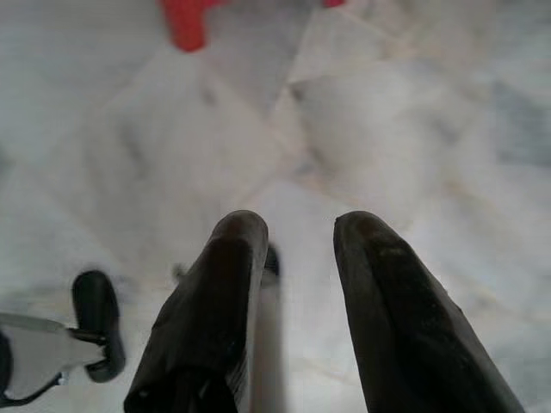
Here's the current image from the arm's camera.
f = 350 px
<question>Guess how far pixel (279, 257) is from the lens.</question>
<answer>62.8 centimeters.</answer>
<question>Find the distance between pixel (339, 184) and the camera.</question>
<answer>63.0 centimeters.</answer>
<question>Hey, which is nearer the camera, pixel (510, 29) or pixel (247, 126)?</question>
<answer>Pixel (247, 126).</answer>
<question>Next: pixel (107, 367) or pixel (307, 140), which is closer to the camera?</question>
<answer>Pixel (107, 367).</answer>
